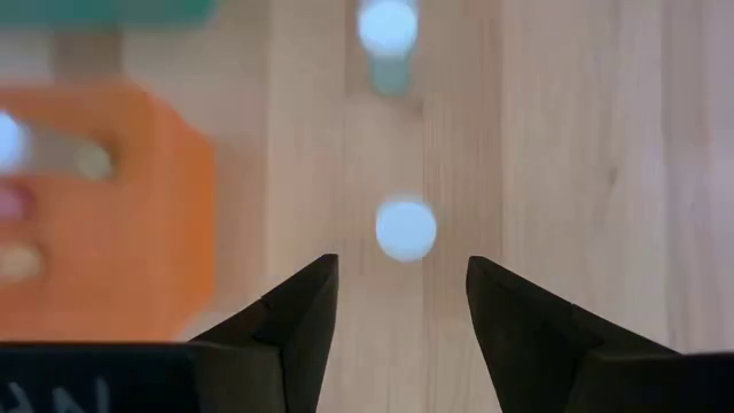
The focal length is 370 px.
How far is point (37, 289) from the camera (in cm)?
22.7
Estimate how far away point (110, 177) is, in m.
0.23
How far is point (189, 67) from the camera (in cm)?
22.3
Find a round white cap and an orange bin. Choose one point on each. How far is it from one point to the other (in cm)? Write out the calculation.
Round white cap: at (411, 242), depth ~ 16.1 cm
Orange bin: at (120, 230), depth ~ 22.4 cm
Difference across the image ~ 17.0 cm
Depth difference = 22.4 - 16.1 = 6.3 cm
Distance = sqrt(difference across the image**2 + depth difference**2) = sqrt(17.0**2 + 6.3**2) = 18.1 cm
